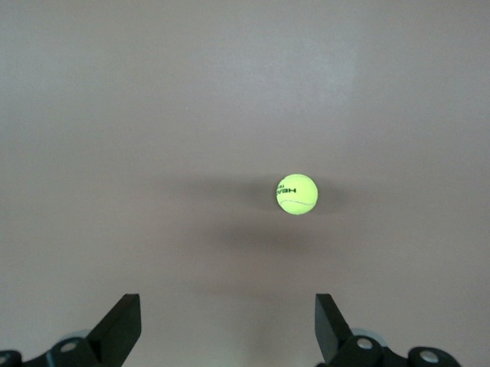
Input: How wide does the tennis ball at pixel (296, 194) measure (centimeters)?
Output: about 6.3 centimeters
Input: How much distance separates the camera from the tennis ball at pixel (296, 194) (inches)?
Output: about 17.8 inches
